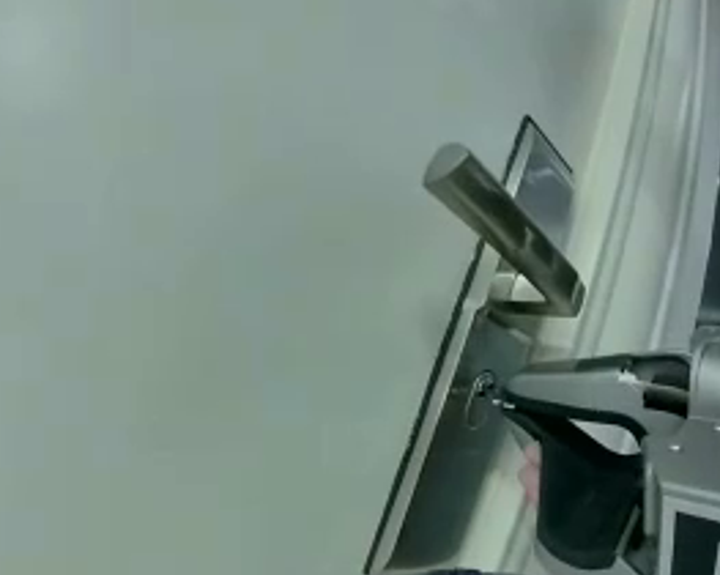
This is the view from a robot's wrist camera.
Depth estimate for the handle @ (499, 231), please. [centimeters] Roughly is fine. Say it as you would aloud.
Nineteen centimetres.

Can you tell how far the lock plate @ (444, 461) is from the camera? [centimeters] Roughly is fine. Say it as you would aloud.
Twenty-three centimetres.

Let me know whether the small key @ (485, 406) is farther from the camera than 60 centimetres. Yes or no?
No.

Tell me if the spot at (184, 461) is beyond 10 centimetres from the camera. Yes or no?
Yes.

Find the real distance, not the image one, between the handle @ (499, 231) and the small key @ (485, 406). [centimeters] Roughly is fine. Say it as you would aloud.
Twelve centimetres.

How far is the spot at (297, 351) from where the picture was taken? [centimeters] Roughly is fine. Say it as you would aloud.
Twenty centimetres.

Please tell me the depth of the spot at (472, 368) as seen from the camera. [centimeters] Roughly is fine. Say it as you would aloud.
Twenty-five centimetres.

